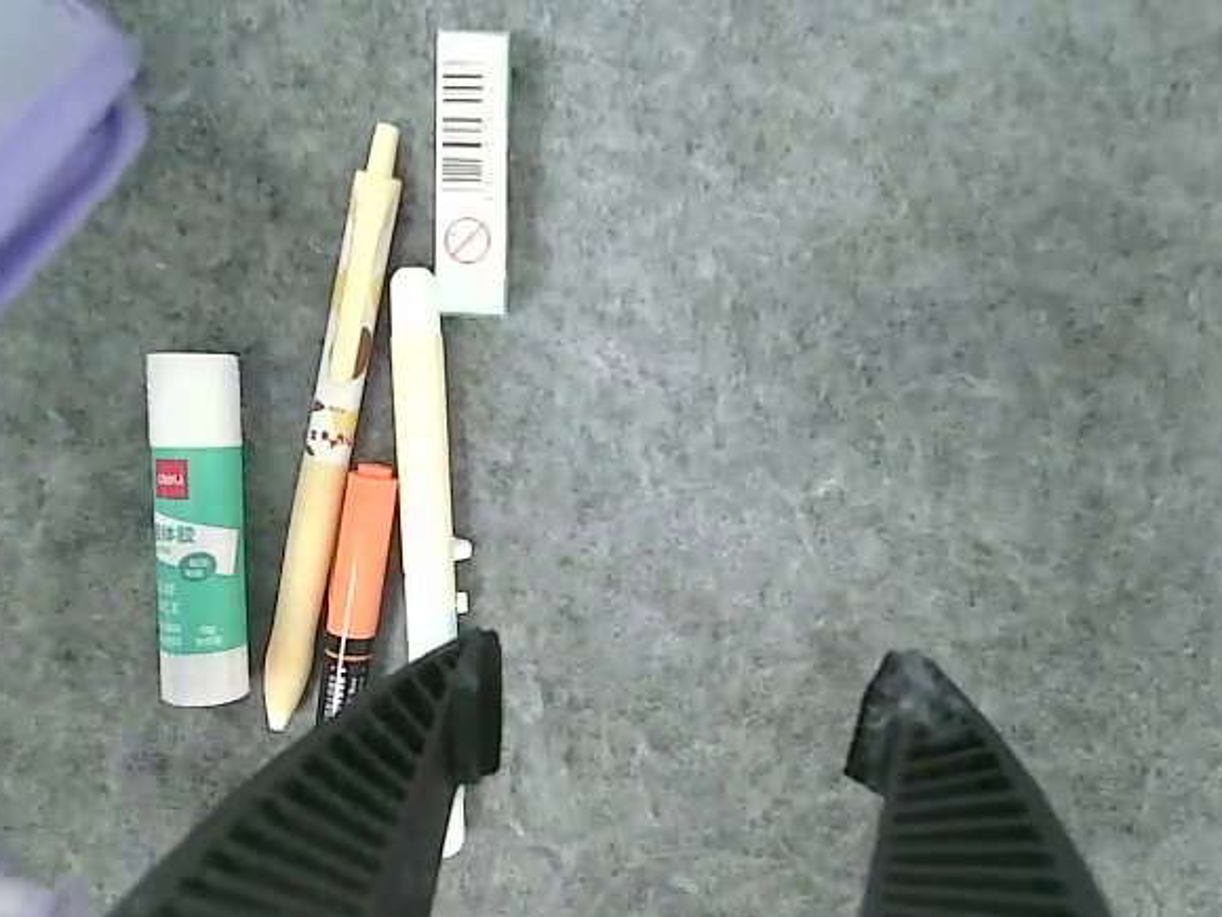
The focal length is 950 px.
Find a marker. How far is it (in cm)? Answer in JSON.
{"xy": [361, 557], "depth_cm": 22.4}
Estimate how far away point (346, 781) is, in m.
0.100
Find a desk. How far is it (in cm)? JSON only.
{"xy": [835, 317], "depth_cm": 23.0}
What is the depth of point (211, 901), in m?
0.082
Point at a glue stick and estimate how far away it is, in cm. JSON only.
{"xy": [194, 530], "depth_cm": 21.7}
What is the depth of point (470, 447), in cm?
23.3
